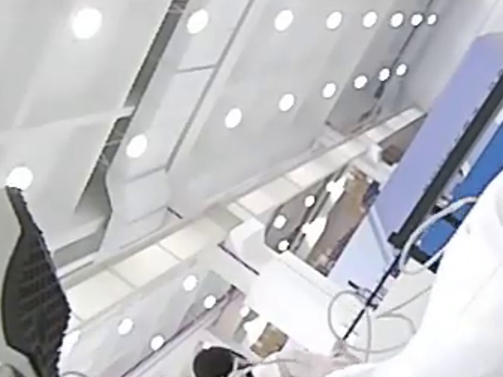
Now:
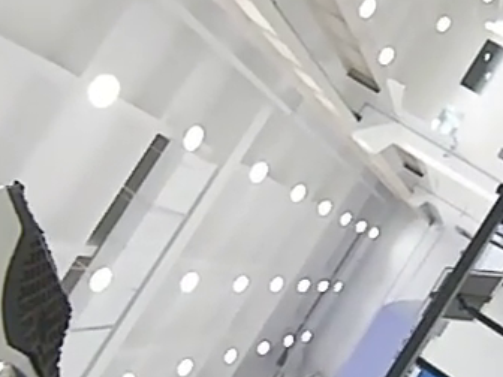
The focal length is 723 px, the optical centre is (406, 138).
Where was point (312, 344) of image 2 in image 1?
[407, 77]
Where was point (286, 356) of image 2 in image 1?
[383, 89]
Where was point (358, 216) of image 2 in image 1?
out of view
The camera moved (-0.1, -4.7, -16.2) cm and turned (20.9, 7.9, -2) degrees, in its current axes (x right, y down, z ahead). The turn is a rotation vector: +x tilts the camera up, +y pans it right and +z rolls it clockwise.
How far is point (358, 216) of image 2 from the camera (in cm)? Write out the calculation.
Same point in image 1: out of view, so can't triangulate
Depth ≈ 686.1 cm
